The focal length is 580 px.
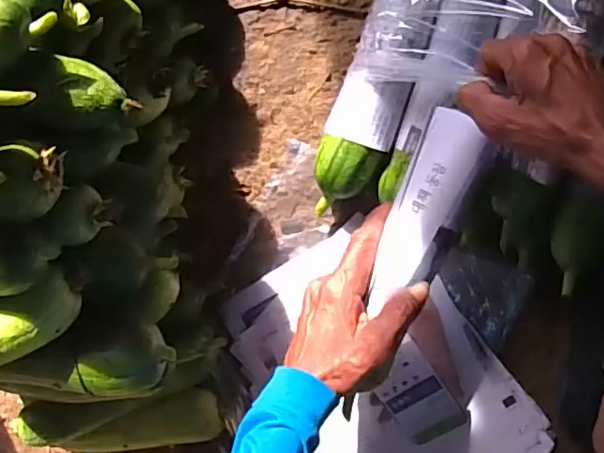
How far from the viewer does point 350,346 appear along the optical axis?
1.324ft

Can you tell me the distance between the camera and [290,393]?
403 millimetres

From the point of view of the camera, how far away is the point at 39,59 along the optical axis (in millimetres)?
345

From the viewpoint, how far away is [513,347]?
0.549 meters

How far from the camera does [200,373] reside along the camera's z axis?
0.537m

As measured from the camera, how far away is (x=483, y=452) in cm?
56.1
